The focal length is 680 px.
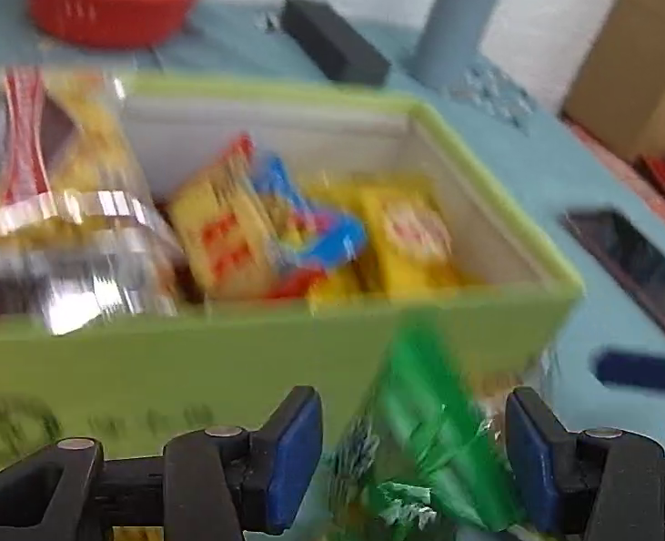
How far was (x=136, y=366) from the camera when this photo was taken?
8.04 inches

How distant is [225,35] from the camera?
0.596m

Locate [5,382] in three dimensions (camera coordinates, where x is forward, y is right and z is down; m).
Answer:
(0.188, -0.100, 0.034)

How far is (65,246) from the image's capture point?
0.214 metres

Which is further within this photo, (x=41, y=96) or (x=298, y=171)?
(x=298, y=171)

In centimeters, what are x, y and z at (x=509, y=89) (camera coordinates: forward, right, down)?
(71.7, 19.5, -20.1)

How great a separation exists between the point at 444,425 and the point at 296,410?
30 mm

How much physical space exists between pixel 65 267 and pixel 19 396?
46 mm

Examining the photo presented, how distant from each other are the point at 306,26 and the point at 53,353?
1.656 ft

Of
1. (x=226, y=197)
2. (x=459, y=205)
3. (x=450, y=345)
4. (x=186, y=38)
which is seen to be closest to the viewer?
(x=450, y=345)

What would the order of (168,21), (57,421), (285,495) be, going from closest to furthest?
(285,495)
(57,421)
(168,21)

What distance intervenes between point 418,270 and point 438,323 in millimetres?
51

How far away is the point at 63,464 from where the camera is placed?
3.47 inches

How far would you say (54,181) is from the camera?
21.9cm

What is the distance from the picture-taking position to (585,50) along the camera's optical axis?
906mm

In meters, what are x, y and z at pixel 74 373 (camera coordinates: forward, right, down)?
(0.196, -0.080, 0.032)

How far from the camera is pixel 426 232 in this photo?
12.24 inches

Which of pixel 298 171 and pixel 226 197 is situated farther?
pixel 298 171

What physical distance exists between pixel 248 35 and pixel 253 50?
0.036 meters

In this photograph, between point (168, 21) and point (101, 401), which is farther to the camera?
point (168, 21)

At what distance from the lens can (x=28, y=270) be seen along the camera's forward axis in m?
0.206

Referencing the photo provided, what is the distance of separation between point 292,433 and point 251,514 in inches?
0.72

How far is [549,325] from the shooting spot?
28.3cm
